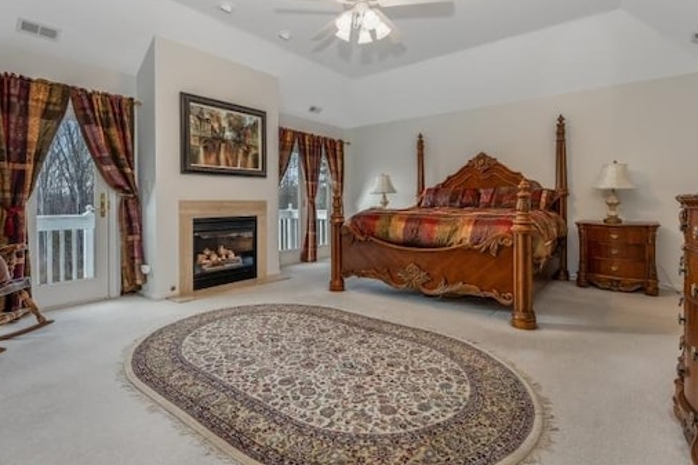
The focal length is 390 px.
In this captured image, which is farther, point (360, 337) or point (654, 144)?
point (654, 144)

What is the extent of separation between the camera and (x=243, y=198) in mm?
4834

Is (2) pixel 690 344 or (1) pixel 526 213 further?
(1) pixel 526 213

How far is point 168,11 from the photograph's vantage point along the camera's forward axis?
3.71 metres

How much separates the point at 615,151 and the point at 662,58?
1.03m

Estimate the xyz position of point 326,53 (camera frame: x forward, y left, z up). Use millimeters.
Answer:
(4980, 303, 2338)

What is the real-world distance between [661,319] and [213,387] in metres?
3.47

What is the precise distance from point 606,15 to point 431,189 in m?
2.81

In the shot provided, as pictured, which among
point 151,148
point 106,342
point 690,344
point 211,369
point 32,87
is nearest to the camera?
point 690,344

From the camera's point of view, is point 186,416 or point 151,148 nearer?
point 186,416

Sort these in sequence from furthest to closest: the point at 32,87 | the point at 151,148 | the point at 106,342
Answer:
the point at 151,148
the point at 32,87
the point at 106,342

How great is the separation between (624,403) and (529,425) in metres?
0.58

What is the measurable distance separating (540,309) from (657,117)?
271cm

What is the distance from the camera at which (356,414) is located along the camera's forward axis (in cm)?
186

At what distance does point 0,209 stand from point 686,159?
6680 mm

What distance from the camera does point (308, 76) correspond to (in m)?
5.45

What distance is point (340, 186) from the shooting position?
690 centimetres

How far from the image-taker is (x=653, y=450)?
1624mm

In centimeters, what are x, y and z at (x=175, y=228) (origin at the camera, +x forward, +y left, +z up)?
(417, 185, 5)

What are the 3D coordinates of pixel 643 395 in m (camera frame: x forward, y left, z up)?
(2.06, -1.48, -0.81)

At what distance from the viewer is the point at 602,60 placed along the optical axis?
4.40 m

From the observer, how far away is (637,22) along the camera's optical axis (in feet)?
13.0

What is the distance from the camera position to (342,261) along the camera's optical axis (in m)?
4.40
